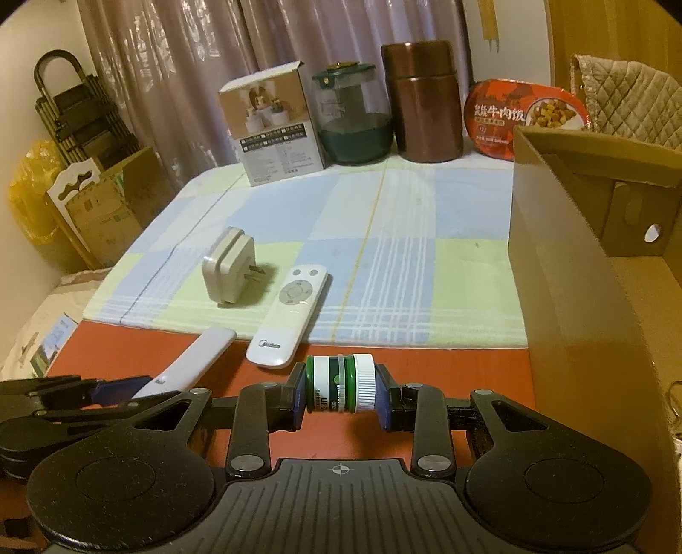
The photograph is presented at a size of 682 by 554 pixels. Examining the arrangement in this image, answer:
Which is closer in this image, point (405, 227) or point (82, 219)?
point (405, 227)

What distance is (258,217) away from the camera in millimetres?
437

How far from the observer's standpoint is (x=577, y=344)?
4.51 inches

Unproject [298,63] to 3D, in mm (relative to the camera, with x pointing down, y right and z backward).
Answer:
(-373, -66, -412)

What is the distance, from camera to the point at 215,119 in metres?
1.348

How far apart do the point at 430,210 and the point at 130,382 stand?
355 mm

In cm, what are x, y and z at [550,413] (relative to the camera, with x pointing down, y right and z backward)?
(6.9, 12.3, -14.8)

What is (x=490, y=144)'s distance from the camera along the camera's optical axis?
1.374ft

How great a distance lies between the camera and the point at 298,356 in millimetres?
257

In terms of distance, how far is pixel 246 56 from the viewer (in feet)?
3.517

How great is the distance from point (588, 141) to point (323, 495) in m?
0.284

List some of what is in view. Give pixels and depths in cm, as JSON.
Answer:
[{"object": "open cardboard box", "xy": [596, 277], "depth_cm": 9.4}, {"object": "red board", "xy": [472, 366], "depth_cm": 21.4}, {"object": "white plug adapter", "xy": [228, 266], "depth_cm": 27.9}, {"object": "white Midea remote", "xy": [292, 313], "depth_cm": 27.3}]

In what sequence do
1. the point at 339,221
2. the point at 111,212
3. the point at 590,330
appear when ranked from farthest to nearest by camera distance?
the point at 111,212, the point at 339,221, the point at 590,330

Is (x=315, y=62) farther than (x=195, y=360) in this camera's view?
Yes

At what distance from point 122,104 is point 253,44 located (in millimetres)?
965

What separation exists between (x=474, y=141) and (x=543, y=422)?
49.0 cm

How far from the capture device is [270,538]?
38 mm

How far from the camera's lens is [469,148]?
469 mm
